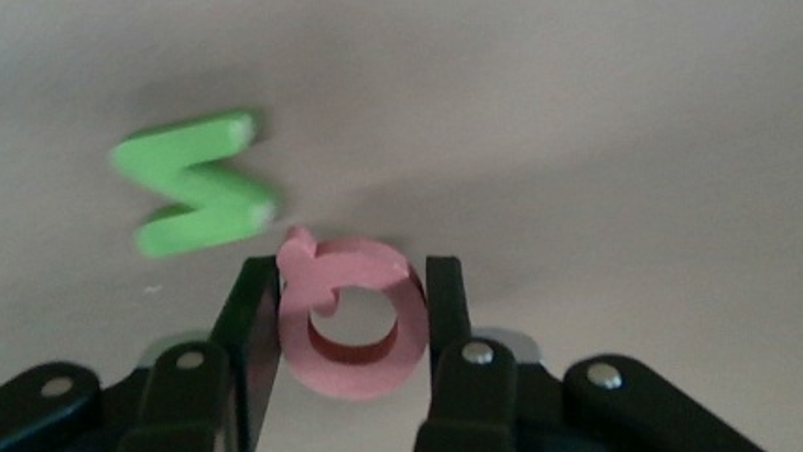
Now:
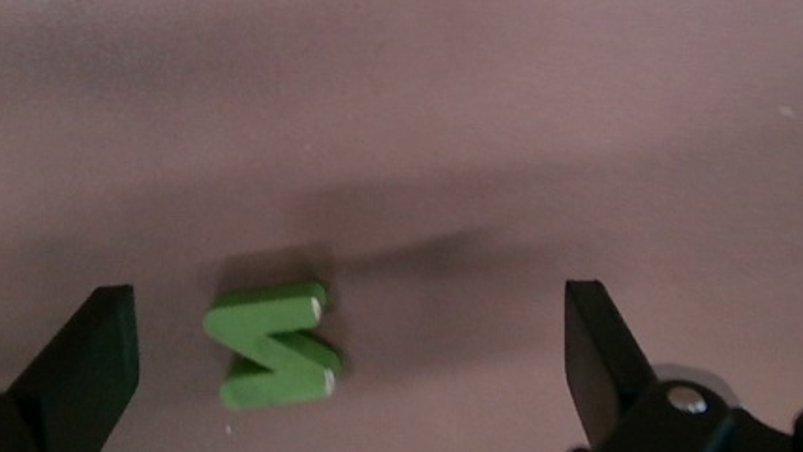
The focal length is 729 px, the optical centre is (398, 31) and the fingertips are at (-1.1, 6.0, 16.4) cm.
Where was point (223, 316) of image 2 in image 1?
[134, 149]
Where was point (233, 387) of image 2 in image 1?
[153, 231]
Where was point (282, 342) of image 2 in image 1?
[205, 176]
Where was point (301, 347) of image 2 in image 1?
[226, 181]
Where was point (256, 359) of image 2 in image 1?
[176, 197]
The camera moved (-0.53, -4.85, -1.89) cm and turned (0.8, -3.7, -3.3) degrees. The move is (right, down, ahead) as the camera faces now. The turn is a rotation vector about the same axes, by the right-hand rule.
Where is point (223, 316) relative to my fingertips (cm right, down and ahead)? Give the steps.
In image 1: (134, 149)
Lens distortion: small
Corrected for the turn = (134, 149) rotated by (-0.8, 3.7, 3.3) degrees = (179, 143)
Disparity in y = 143 - 316 = -173 px
Pixels from centre = 143 - 31 = 112 px
Depth = (focal length * move down - pixels from centre * move ahead) / disparity = (729 * (-4.85) - 112 * (-1.89)) / (-173) = (-3535.65 - (-211.68)) / (-173) = -3323.97 / (-173) = 19.2 cm
Right of the camera = (x - centre x) * depth / focal length = (223 - 398) * 19.2 / 729 = -4.6 cm
Down from the camera = (y - centre y) * depth / focal length = (316 - 31) * 19.2 / 729 = 7.5 cm
Offset = (right, down, depth) - fingertips = (-4.6, 7.5, 19.2) - (-1.1, 6.0, 16.4) = (-3.5, 1.5, 2.8) cm
Is that point where the fingertips would close? no
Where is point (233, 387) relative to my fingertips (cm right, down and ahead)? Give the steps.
In image 1: (153, 231)
Lens distortion: small
Corrected for the turn = (153, 231) rotated by (-0.8, 3.7, 3.3) degrees = (192, 225)
Disparity in y = 225 - 387 = -162 px
Pixels from centre = 225 - 31 = 194 px
Depth = (focal length * move down - pixels from centre * move ahead) / disparity = (729 * (-4.85) - 194 * (-1.89)) / (-162) = (-3535.65 - (-366.66)) / (-162) = -3168.99 / (-162) = 19.6 cm
Right of the camera = (x - centre x) * depth / focal length = (233 - 398) * 19.6 / 729 = -4.4 cm
Down from the camera = (y - centre y) * depth / focal length = (387 - 31) * 19.6 / 729 = 9.6 cm
Offset = (right, down, depth) - fingertips = (-4.4, 9.6, 19.6) - (-1.1, 6.0, 16.4) = (-3.3, 3.6, 3.2) cm
Is that point where the fingertips would close? no
